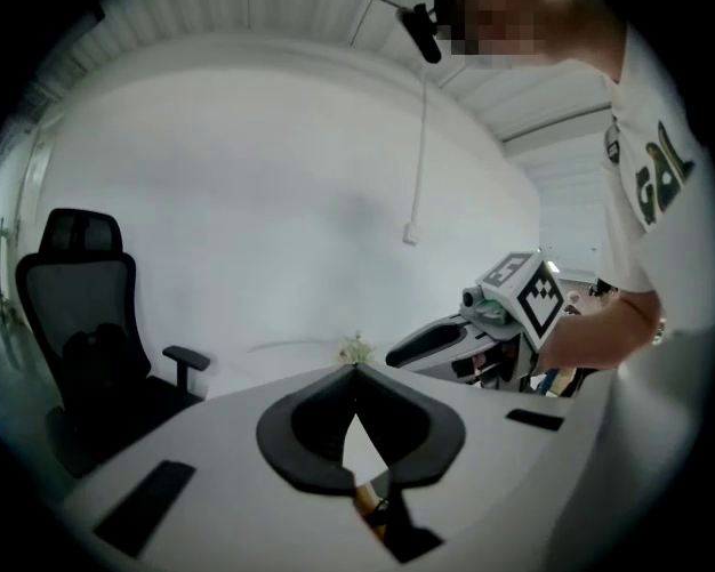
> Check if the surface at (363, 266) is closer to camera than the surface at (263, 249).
nope
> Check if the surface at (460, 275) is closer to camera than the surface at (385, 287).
nope
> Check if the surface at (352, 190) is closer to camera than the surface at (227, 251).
nope
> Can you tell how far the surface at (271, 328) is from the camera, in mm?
680
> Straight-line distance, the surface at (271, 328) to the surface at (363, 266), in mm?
489
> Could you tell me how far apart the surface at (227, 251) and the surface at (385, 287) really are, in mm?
712
